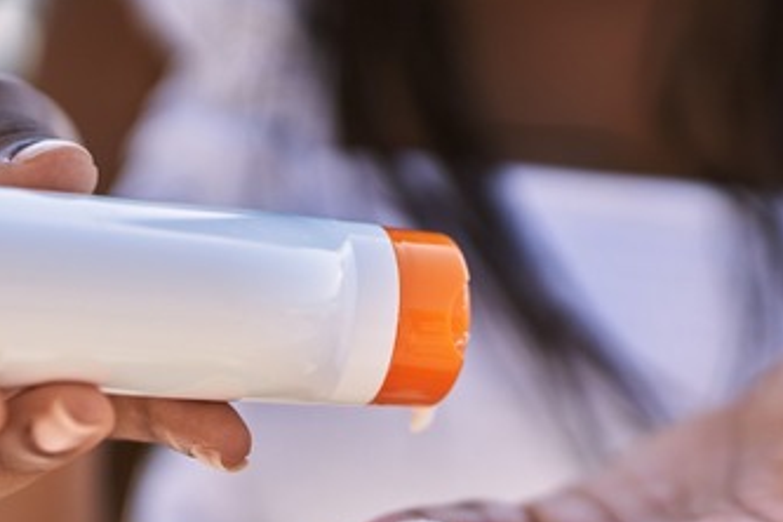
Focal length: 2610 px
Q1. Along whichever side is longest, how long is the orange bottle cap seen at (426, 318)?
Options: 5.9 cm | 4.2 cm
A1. 4.2 cm

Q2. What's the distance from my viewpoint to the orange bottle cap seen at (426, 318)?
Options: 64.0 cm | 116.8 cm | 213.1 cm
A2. 64.0 cm

